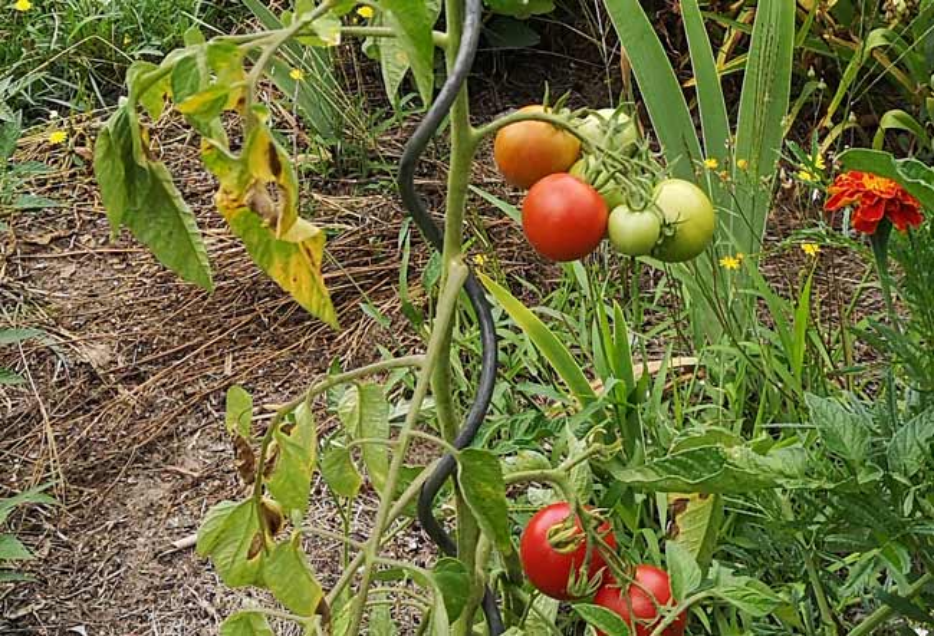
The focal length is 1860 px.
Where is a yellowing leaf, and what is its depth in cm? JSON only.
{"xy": [288, 259], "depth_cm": 97.4}
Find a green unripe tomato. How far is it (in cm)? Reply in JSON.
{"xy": [683, 220], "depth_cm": 112.2}
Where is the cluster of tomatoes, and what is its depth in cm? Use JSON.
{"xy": [597, 191], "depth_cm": 112.0}
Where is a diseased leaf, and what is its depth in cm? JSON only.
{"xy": [148, 201], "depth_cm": 101.8}
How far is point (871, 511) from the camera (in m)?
1.25
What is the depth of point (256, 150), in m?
0.93
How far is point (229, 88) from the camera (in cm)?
92.7
